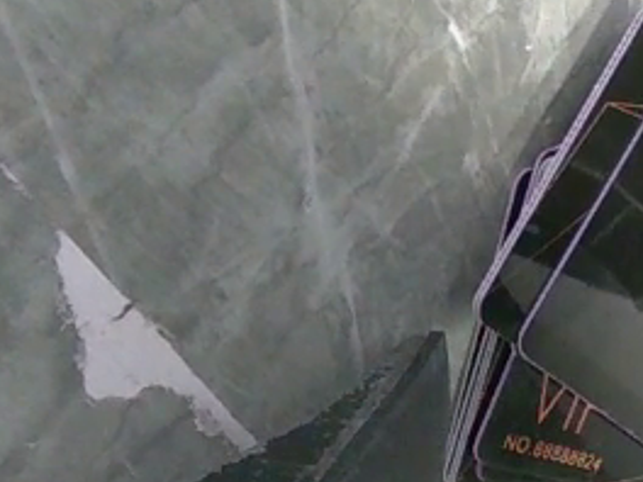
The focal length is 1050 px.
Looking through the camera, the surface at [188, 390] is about 14 cm away.
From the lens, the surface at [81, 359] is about 13 cm away.
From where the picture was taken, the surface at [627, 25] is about 16 cm away.
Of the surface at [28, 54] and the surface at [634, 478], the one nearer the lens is the surface at [28, 54].
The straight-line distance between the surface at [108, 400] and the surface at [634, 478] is 9 cm.
